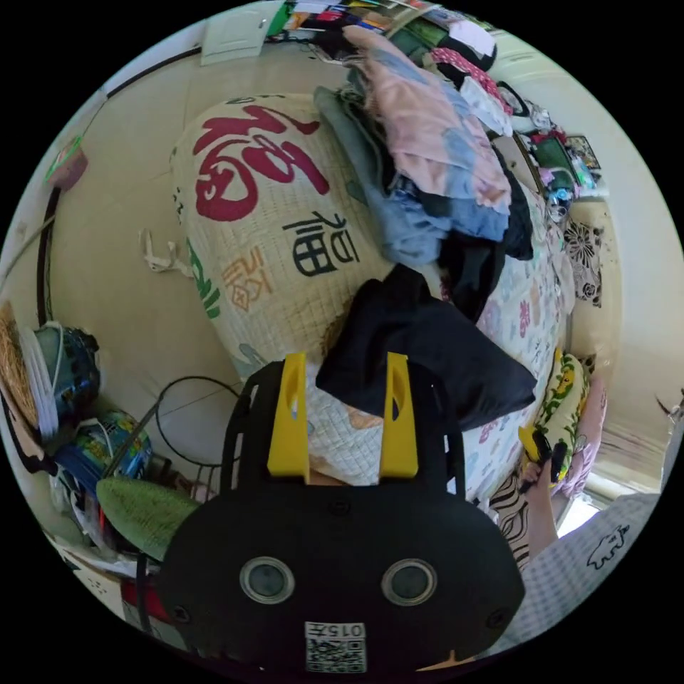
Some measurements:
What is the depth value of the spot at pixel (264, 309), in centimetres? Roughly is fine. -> 21 cm
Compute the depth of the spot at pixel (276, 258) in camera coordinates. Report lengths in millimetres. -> 192 mm
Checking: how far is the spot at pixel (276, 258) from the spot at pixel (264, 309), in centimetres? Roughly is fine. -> 6 cm
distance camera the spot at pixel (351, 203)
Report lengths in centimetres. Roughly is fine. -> 23 cm
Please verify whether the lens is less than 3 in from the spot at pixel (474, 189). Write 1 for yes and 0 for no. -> 0
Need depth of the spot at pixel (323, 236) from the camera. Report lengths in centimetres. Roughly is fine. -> 21 cm
